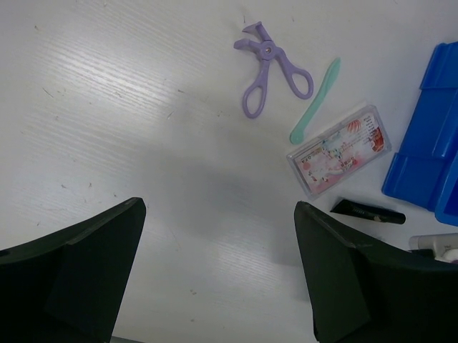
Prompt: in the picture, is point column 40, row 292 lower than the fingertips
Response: Yes

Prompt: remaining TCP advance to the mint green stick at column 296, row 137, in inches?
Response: 6.1 inches

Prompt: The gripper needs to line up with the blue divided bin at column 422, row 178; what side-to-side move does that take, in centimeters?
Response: 21.9 centimeters to the right

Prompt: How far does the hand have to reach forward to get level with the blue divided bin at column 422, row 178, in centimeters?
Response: 11.2 centimeters

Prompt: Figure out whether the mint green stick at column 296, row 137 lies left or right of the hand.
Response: Right

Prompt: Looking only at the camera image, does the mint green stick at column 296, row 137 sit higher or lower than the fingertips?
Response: Higher

